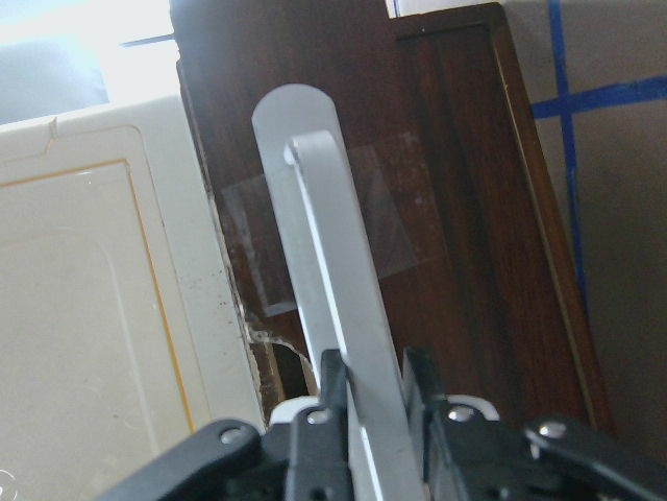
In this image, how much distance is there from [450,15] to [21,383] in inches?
12.96

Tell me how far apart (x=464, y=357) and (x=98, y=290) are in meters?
0.21

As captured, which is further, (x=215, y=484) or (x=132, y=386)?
(x=132, y=386)

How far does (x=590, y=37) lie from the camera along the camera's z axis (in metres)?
0.24

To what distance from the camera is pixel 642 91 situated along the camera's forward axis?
22.1 cm

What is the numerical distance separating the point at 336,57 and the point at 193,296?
16.2 centimetres

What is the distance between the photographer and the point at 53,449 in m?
0.27

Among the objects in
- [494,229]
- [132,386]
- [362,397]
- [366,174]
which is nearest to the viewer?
[362,397]

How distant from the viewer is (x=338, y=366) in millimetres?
138

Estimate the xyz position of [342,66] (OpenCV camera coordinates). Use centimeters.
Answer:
(0.0, -6.7, 17.9)

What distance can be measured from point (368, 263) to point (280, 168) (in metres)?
0.05

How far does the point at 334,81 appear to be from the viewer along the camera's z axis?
178 mm

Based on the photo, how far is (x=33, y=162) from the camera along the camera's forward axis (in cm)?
27.4

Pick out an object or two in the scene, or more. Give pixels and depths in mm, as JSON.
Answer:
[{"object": "bar", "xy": [322, 240], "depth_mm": 140}]

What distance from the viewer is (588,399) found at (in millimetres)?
300

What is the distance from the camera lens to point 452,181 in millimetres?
298

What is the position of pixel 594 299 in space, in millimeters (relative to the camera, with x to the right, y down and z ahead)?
(151, 30, 292)

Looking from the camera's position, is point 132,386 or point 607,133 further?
point 132,386
